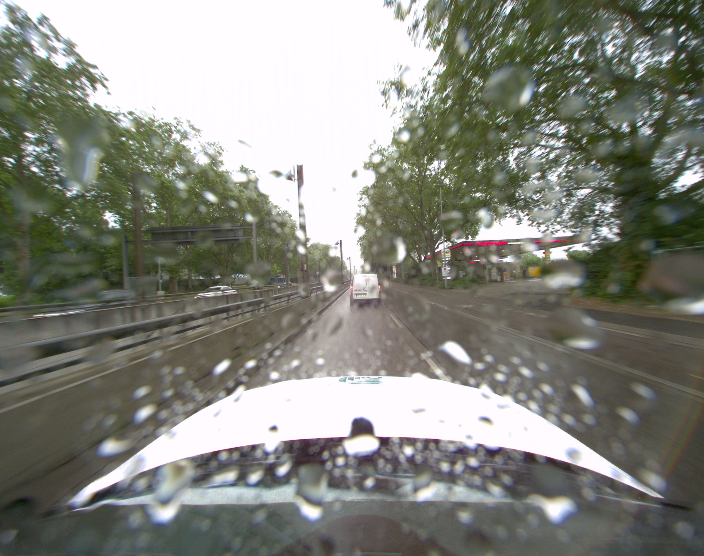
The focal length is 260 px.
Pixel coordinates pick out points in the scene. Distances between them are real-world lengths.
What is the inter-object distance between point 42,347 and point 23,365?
640 mm

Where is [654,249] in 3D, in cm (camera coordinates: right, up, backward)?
(1034, 92, -917)

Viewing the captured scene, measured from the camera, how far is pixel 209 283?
239 feet

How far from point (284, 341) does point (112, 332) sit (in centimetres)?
933

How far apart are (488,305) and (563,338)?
6.69m

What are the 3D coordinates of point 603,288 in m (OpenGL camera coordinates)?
(12.02, -0.59, -12.84)

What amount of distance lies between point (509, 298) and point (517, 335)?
9042 millimetres

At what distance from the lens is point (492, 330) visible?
24.3ft

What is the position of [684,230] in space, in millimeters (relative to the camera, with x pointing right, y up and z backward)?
(11012, 1527, -8849)

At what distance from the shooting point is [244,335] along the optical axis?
17.1 feet

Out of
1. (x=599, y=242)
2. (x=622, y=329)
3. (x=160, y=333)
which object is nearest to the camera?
(x=622, y=329)

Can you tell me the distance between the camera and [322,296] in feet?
53.5

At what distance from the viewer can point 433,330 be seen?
24.9 feet

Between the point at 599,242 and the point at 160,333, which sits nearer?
the point at 160,333

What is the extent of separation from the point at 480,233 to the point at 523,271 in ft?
32.3

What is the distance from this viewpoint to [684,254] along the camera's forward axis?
9.06 metres

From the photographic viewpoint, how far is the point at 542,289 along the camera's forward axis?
20.0 meters

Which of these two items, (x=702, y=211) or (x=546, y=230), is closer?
(x=702, y=211)

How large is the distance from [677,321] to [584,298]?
650 cm

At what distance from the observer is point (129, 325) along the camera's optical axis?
37.6 feet

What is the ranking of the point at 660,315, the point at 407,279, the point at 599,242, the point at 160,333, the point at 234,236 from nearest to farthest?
the point at 660,315 → the point at 160,333 → the point at 599,242 → the point at 234,236 → the point at 407,279

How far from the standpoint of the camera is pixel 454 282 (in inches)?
1039

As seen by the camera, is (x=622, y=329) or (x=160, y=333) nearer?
(x=622, y=329)
